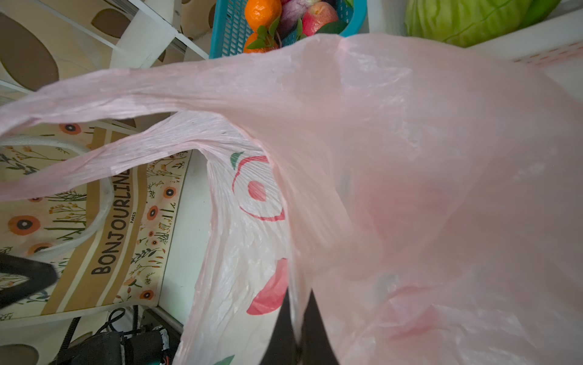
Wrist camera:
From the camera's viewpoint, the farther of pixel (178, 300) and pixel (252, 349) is pixel (178, 300).
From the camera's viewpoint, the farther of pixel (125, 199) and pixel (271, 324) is pixel (125, 199).
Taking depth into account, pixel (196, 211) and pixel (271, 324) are 0.452 m apart.
